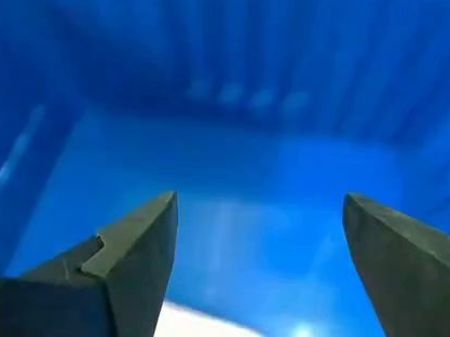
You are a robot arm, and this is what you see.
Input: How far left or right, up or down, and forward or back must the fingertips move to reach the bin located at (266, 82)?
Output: 0.022 metres to the right, 0.000 metres up, 0.225 metres forward
